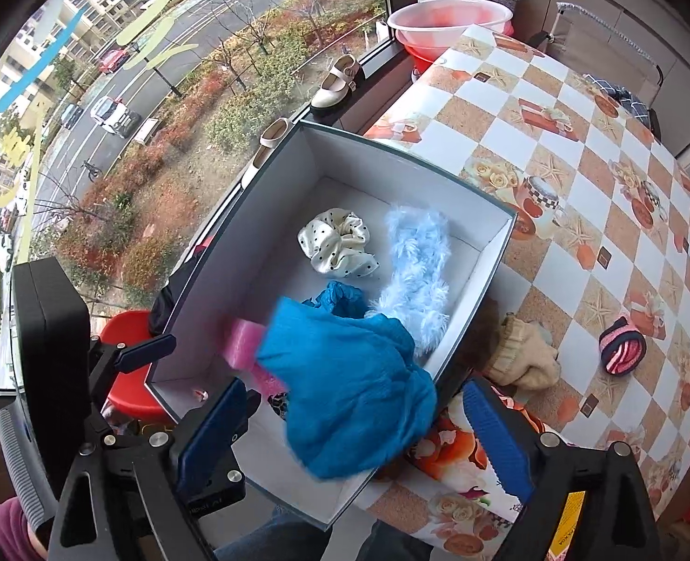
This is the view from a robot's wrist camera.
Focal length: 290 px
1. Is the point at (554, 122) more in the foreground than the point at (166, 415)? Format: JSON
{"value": true}
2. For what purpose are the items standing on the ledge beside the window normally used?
They are shoes, which are normally worn to cover and protect the feet.
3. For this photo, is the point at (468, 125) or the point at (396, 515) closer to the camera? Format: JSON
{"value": "point at (396, 515)"}
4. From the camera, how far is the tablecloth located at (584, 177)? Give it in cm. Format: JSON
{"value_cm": 27}
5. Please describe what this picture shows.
The picture shows a gripper working over an open box of soft items, beside a table with a checked covering and a window overlooking a street.
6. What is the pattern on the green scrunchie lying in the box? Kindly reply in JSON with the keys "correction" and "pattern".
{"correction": "The scrunchie in the box is cream-coloured, not green.", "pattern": "dark polka dots"}
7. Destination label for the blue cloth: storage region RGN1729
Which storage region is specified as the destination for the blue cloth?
The specified storage region is RGN1729.
